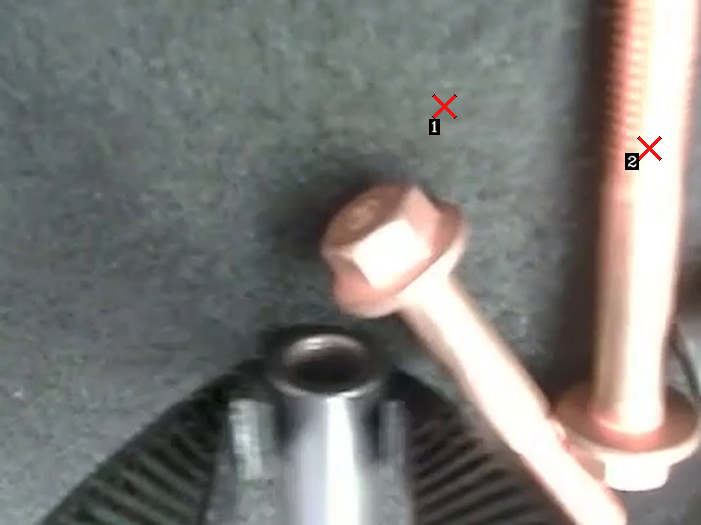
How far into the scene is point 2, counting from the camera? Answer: 11.1 cm
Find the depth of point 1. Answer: 11.9 cm
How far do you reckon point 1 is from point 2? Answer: 3.1 cm
